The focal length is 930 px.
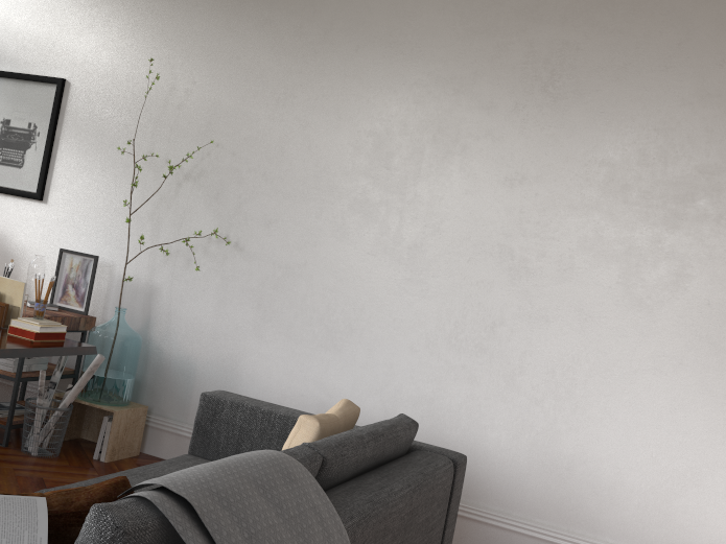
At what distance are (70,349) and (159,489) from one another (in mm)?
2217

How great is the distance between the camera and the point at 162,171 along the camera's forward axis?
18.6 ft

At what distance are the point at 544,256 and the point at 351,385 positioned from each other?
1274 millimetres

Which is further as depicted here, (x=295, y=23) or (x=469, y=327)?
(x=295, y=23)

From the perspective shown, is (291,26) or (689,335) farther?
(291,26)

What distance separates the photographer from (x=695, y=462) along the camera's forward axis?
4.61 meters

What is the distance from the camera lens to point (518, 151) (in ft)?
16.3

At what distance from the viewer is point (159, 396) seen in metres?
5.58

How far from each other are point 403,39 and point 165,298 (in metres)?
2.09

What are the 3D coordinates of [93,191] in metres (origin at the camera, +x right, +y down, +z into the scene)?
(-1.72, -0.51, 5.82)

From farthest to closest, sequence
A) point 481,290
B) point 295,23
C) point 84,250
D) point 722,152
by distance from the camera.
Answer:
point 84,250, point 295,23, point 481,290, point 722,152

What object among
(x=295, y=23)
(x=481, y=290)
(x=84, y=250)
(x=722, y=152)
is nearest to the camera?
(x=722, y=152)

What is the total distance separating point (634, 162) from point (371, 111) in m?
1.45

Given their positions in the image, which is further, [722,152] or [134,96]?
[134,96]

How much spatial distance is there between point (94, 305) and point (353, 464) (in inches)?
125

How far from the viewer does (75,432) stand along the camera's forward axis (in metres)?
5.55

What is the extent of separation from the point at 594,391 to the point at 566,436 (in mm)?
276

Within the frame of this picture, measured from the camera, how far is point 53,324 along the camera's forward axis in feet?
13.8

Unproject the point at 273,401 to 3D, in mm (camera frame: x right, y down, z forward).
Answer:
(-519, 746, 5333)

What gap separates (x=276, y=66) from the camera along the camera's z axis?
5.45 metres

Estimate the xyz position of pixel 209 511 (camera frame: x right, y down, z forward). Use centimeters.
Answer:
(-34, 53, 204)

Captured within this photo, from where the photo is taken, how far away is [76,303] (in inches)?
220

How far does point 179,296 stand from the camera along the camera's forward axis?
557cm
